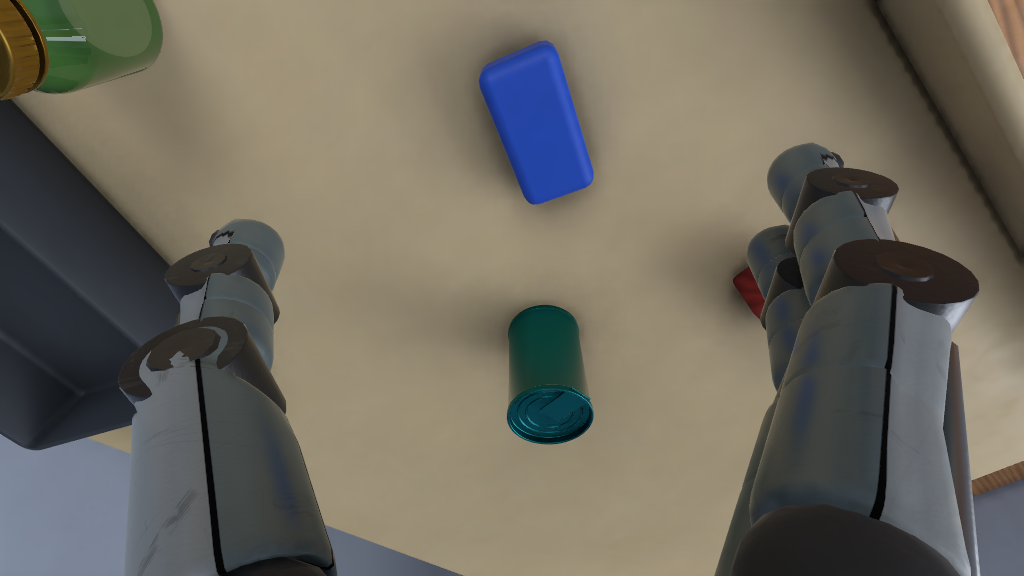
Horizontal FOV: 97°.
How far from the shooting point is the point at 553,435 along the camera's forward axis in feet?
0.831

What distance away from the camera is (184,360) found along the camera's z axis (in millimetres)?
76

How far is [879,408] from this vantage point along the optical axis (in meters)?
0.047

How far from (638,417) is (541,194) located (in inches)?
8.21

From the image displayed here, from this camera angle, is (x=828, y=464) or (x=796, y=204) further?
(x=796, y=204)

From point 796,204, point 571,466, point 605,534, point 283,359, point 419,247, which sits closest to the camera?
point 796,204

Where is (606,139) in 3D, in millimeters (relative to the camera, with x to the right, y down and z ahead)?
(46, -72, 221)

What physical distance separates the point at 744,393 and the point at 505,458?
0.624 ft

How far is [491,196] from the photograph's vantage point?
23.8 cm

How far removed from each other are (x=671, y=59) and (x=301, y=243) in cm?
21.0

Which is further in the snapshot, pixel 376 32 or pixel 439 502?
pixel 439 502

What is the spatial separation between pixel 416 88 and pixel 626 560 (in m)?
0.496

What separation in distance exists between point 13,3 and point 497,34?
157 millimetres

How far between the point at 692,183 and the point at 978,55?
0.108m

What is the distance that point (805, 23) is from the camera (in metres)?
0.192

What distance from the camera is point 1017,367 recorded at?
31.1 centimetres

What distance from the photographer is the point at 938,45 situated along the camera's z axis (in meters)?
0.177

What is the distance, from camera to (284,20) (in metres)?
0.192

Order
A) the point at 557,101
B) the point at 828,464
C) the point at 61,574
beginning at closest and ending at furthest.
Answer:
the point at 828,464, the point at 557,101, the point at 61,574

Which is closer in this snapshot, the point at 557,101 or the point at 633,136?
the point at 557,101

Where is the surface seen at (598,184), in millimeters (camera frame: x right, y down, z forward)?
(44, -53, 234)

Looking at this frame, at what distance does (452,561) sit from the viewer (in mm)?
484

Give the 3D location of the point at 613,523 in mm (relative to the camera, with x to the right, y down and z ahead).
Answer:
(97, 226, 436)
